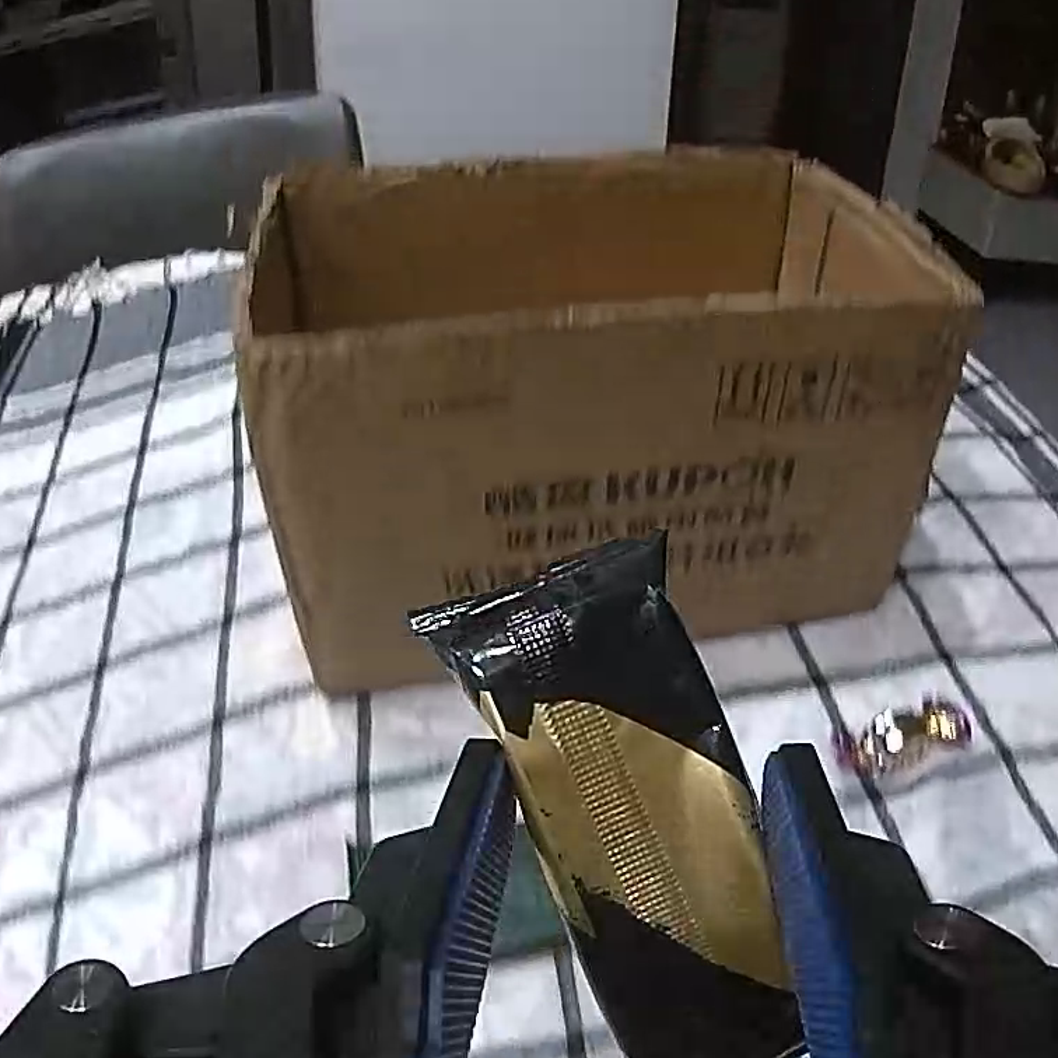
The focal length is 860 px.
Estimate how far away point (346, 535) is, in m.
0.253
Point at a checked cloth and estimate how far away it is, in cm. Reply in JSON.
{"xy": [60, 736], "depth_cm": 27.9}
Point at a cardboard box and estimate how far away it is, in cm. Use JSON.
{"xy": [489, 370], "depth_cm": 22.6}
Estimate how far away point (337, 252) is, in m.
0.327
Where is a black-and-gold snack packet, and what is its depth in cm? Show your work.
Pixel: (581, 668)
Opposite edges: (542, 865), (744, 772)
Span in pixels = √((744 - 542)² + (865 - 772)²) = 222 px
Real span ≈ 3.1 cm
Depth = focal length × real span / span in pixels = 860 × 3.1 / 222 = 12.0 cm
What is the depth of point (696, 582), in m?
0.312
